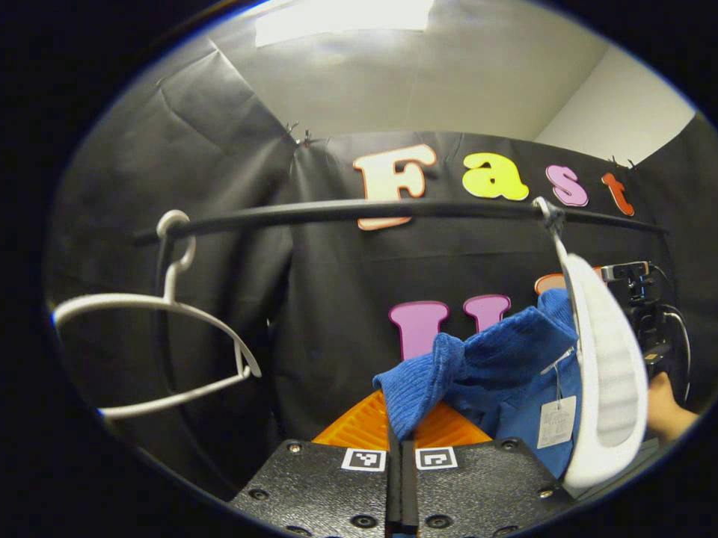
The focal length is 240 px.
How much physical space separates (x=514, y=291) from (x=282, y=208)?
57.8 centimetres

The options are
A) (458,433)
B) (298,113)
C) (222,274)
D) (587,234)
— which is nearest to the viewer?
(458,433)

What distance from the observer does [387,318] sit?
1.842 ft

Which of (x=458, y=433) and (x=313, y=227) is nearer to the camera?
(x=458, y=433)

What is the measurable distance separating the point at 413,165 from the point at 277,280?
55.3cm

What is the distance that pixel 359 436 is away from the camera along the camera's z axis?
3.12 inches

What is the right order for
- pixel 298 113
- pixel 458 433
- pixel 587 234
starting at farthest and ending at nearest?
pixel 298 113, pixel 587 234, pixel 458 433

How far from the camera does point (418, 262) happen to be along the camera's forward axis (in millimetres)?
584

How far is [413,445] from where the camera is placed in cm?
6.8

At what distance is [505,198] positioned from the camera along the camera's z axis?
1.955ft

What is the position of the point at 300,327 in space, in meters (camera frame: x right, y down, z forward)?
(-0.152, 0.165, 0.574)

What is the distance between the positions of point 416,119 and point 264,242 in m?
1.698

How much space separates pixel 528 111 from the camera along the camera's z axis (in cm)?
117.1

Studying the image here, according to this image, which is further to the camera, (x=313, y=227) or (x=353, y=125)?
(x=353, y=125)

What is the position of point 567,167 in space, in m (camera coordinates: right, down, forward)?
(0.814, -0.487, 0.604)

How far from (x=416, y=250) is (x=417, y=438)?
1.805ft

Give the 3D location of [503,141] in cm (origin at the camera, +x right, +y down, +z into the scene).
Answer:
(53.3, -57.7, 67.7)

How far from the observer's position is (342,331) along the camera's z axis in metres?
0.565

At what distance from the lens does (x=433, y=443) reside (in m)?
0.070

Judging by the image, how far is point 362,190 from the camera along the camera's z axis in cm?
68.9

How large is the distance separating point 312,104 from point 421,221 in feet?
5.271

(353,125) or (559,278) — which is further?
(353,125)

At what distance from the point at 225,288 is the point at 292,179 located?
0.501m
